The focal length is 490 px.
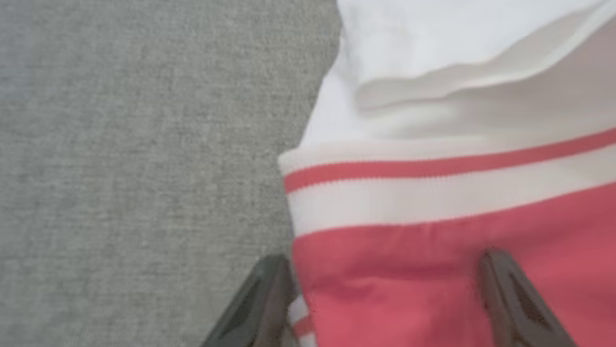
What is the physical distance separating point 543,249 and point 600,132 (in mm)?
32

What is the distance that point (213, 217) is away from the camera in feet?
0.361

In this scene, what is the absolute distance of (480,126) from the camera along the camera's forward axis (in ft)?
0.346

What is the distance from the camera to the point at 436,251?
0.317 ft

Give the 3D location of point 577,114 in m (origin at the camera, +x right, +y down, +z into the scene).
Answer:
(0.062, -0.014, 0.106)

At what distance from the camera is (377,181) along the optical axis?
10.0cm

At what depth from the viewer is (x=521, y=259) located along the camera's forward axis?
98mm

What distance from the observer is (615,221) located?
0.099 m

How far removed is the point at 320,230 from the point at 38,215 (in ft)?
0.197

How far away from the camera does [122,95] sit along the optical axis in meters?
0.132

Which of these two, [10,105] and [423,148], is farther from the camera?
[10,105]

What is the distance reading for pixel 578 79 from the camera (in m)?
0.102

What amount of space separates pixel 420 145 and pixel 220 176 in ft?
0.152

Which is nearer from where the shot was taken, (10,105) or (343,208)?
(343,208)

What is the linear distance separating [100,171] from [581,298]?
0.108 m

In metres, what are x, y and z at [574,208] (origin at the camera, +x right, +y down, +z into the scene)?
(0.058, 0.007, 0.100)

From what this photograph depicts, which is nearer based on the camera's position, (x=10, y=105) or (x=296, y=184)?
(x=296, y=184)

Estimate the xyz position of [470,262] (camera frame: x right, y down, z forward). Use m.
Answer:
(0.034, 0.018, 0.098)

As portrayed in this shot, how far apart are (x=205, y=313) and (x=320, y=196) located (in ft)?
0.105

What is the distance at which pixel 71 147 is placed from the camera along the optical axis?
12.1cm
